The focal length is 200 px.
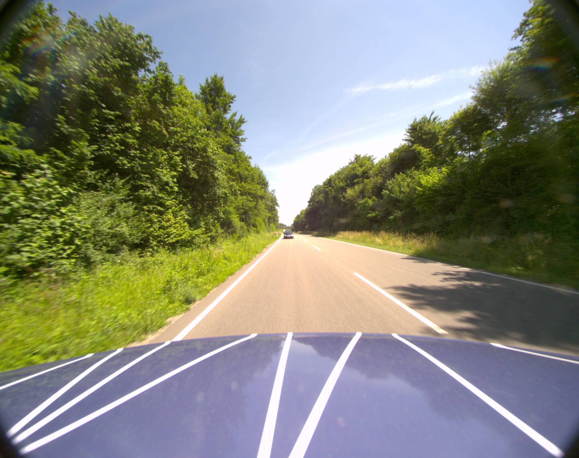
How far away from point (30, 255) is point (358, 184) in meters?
37.2

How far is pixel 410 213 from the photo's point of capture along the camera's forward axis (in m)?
20.9

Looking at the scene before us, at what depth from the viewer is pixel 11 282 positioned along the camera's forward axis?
4.43 m

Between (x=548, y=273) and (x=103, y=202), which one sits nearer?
(x=548, y=273)

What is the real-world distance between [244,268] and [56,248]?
5.89 m

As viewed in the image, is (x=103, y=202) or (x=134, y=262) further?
(x=134, y=262)

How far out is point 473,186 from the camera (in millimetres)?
13176

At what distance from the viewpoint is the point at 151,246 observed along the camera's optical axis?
9077 mm

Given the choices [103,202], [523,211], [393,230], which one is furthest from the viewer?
[393,230]

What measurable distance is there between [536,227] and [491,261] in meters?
4.19

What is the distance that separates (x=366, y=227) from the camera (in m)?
28.4

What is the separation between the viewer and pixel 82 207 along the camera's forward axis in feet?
21.1

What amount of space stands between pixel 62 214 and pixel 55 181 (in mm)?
1187

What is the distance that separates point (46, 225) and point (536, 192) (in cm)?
2063

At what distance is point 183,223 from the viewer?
11498 mm

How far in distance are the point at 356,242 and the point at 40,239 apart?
21377mm

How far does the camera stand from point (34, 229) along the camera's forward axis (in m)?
4.82

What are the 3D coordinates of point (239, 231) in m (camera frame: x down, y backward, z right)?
(0.06, -23.04, -5.76)

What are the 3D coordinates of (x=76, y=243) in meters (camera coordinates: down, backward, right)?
(0.36, -5.94, -6.25)

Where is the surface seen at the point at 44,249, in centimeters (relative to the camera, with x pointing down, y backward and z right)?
(48, -528, -639)

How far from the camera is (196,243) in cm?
1259

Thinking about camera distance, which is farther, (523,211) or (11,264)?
(523,211)

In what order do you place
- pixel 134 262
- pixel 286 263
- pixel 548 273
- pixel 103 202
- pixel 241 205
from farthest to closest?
1. pixel 241 205
2. pixel 286 263
3. pixel 134 262
4. pixel 103 202
5. pixel 548 273
